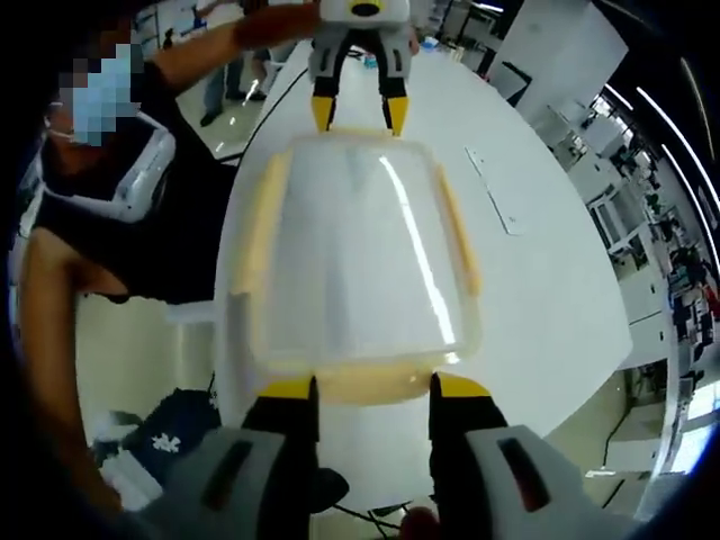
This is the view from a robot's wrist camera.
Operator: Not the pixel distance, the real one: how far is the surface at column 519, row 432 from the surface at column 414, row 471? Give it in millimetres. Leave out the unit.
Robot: 320
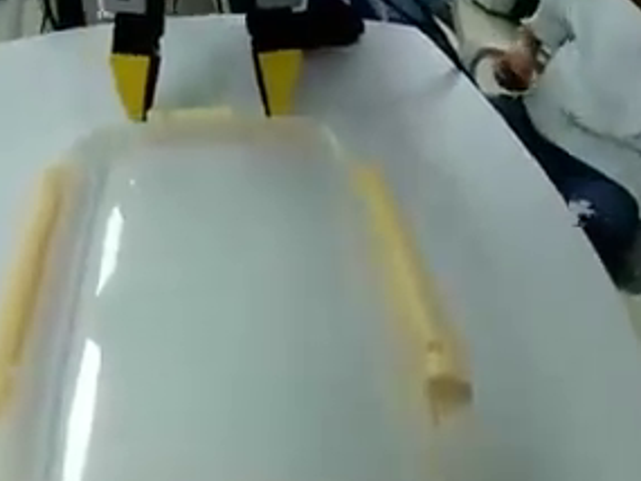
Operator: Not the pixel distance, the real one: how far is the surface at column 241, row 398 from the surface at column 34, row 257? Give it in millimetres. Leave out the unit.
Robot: 99
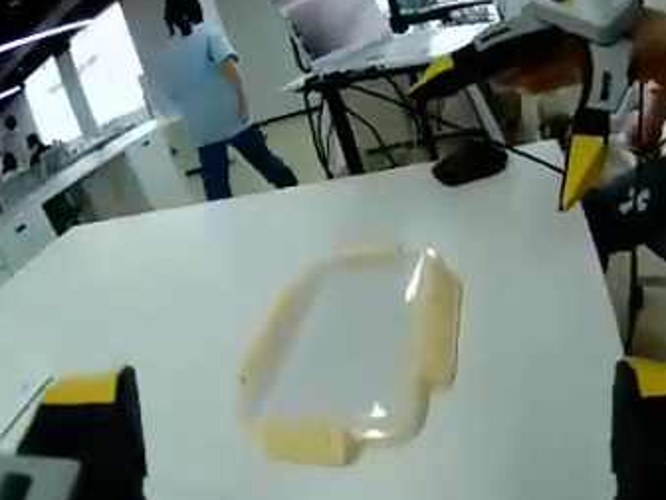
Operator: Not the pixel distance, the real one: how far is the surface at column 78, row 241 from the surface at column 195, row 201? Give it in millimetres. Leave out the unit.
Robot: 2679
